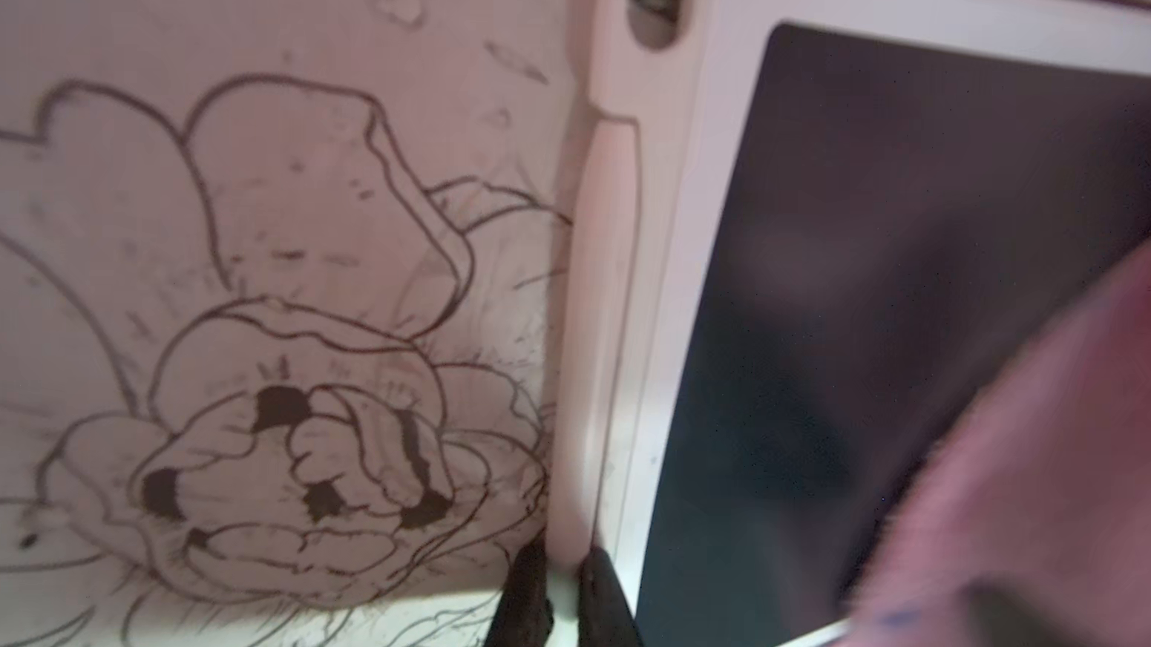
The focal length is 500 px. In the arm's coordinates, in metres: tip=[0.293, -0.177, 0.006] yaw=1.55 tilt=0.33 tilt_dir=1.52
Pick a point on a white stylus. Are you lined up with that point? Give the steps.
White stylus: pixel (605, 211)
Spot straight below the gripper: (565, 575)
Error right in the image ≈ 0.005 m
Error up in the image ≈ 0.068 m
Image right, in the arm's axes = (cos(yaw), sin(yaw)) = (cos(1.55), sin(1.55)) = (0.021, 1.000)
Image up, in the arm's axes = (-sin(yaw), cos(yaw)) = (-1.000, 0.021)
Move = error right × image right + error up × image up = 0.005 × (0.021, 1.000) + 0.068 × (-1.000, 0.021) = (-0.068, 0.006) m
Target = tip + move = (0.293, -0.177) + (-0.068, 0.006) = (0.225, -0.171) m
Length of the move = √((-0.068)² + 0.006²) = 0.068 m
Lined up (within 0.02 m)? 0.068 ≥ 0.02, so no
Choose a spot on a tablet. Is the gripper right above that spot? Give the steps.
Tablet: pixel (893, 143)
Spot straight below the gripper: (565, 575)
Error right in the image ≈ 0.050 m
Error up in the image ≈ 0.073 m
Image right, in the arm's axes = (cos(yaw), sin(yaw)) = (cos(1.55), sin(1.55)) = (0.021, 1.000)
Image up, in the arm's axes = (-sin(yaw), cos(yaw)) = (-1.000, 0.021)
Move = error right × image right + error up × image up = 0.050 × (0.021, 1.000) + 0.073 × (-1.000, 0.021) = (-0.072, 0.052) m
Target = tip + move = (0.293, -0.177) + (-0.072, 0.052) = (0.221, -0.125) m
Length of the move = √((-0.072)² + 0.052²) = 0.089 m
Lined up (within 0.02 m)? 0.089 ≥ 0.02, so no
